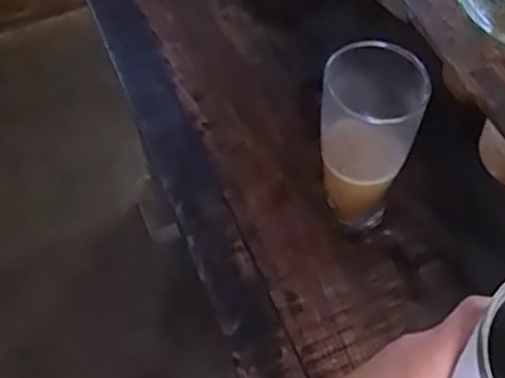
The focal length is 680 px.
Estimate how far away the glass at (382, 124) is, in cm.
50.8
